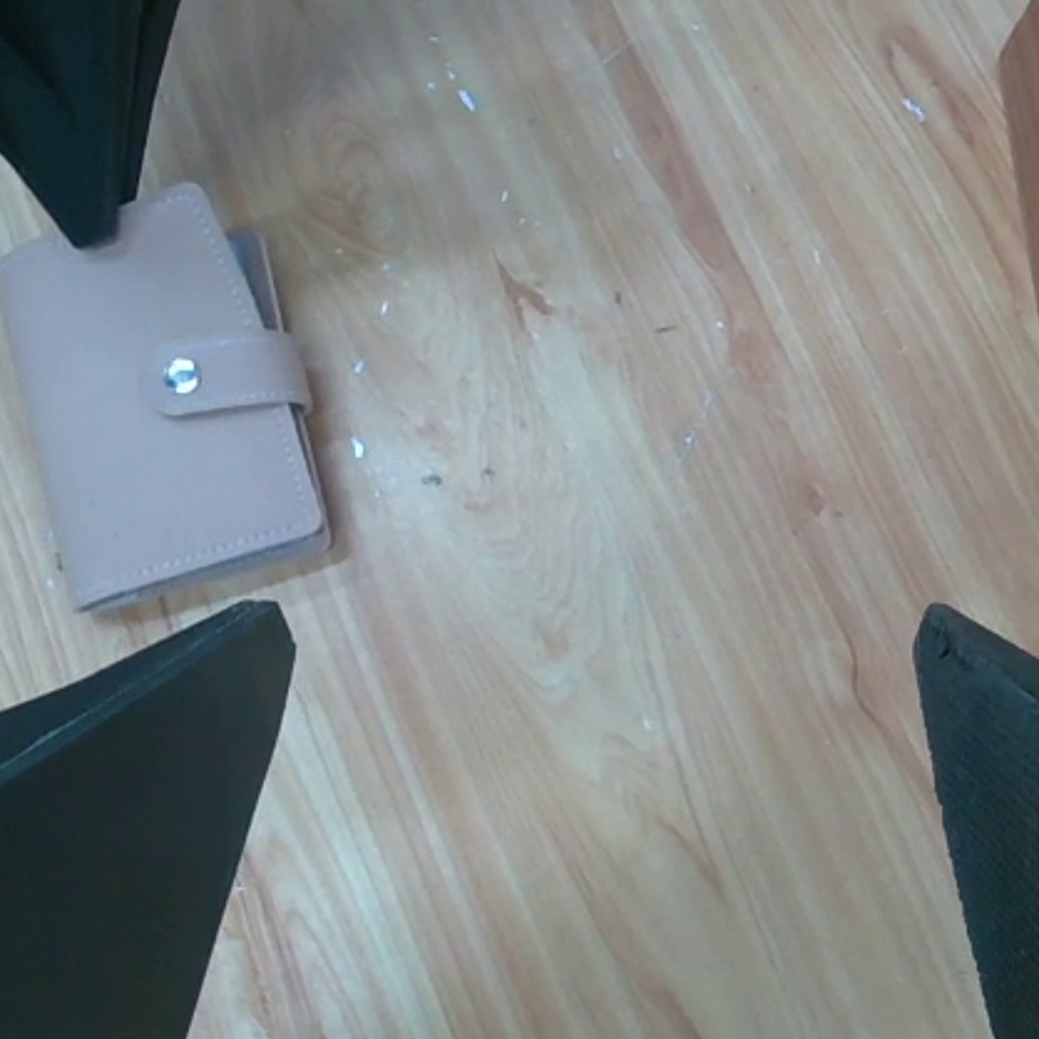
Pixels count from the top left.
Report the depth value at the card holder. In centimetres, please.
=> Approximately 30.1 cm.
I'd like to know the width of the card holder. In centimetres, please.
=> My estimate is 7.8 cm.
